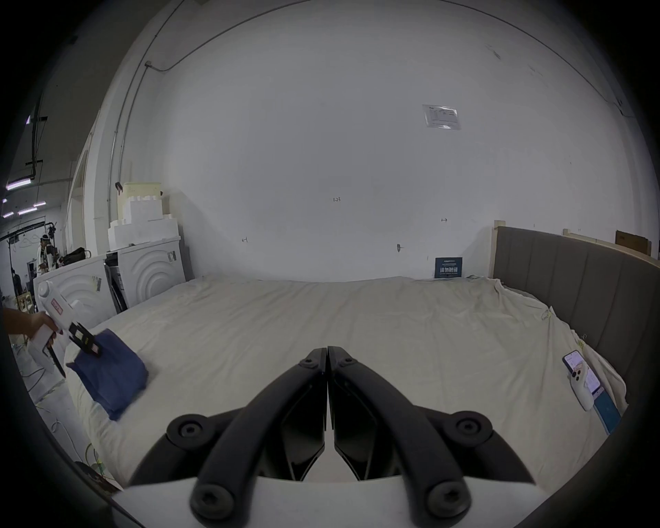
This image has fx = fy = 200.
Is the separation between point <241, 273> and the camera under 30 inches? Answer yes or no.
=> No
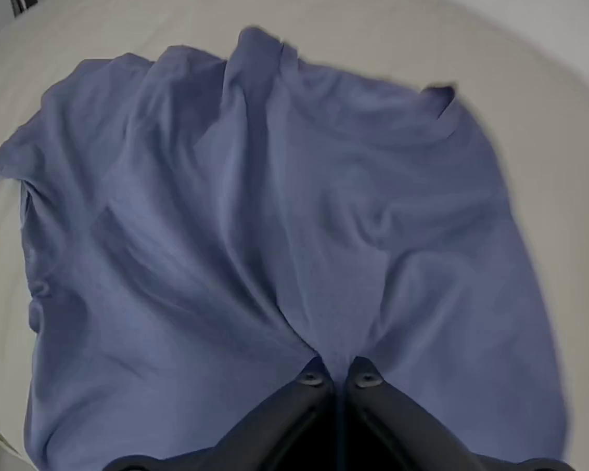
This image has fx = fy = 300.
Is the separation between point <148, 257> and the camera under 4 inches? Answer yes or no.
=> No
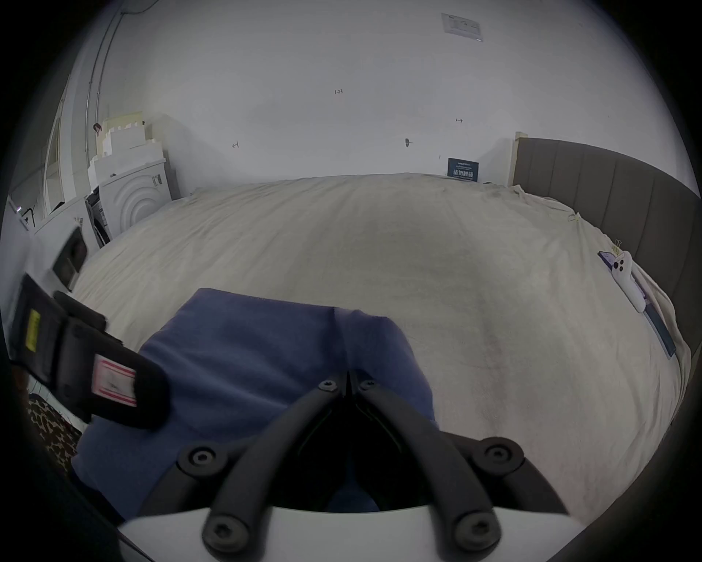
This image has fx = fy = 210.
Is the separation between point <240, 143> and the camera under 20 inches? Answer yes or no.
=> No
